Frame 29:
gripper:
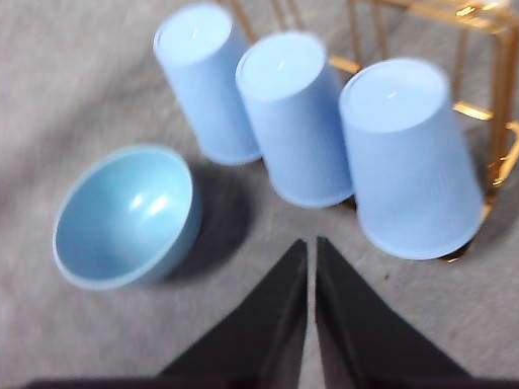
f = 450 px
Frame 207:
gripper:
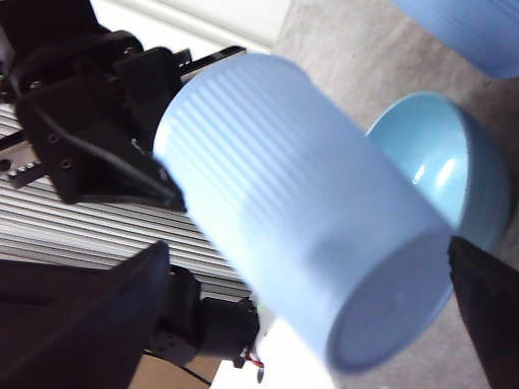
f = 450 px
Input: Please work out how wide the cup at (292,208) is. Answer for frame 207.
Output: 0.066 meters
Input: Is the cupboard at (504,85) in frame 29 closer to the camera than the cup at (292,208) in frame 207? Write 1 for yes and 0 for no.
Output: 0
